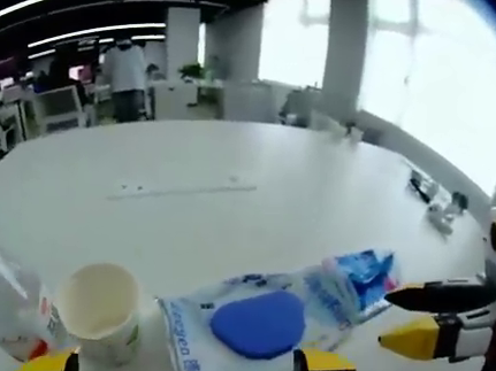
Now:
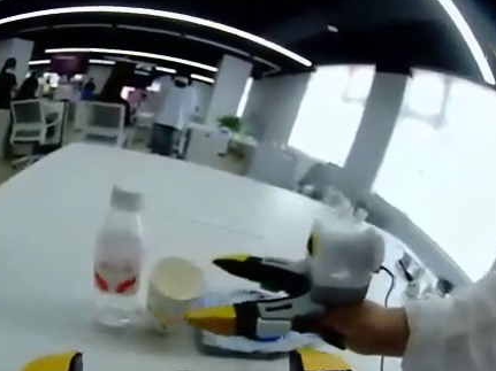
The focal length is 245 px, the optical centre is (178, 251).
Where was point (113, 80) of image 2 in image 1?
[57, 66]
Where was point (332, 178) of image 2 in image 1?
[312, 102]
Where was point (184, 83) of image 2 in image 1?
[129, 45]
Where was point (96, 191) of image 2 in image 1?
[40, 193]
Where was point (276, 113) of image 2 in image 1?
[238, 50]
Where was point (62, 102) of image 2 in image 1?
[16, 104]
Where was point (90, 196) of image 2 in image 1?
[33, 202]
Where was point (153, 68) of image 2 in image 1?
[97, 40]
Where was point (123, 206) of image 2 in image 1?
out of view
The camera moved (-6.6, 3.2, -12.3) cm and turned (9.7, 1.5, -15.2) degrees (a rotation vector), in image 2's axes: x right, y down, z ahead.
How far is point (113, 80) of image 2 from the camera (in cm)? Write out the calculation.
Same point in image 1: (57, 66)
Lens distortion: too large to triangulate
Estimated depth ≈ 214.6 cm
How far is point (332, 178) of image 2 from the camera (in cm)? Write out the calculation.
Same point in image 1: (312, 102)
Lens distortion: too large to triangulate
Estimated depth ≈ 202.7 cm
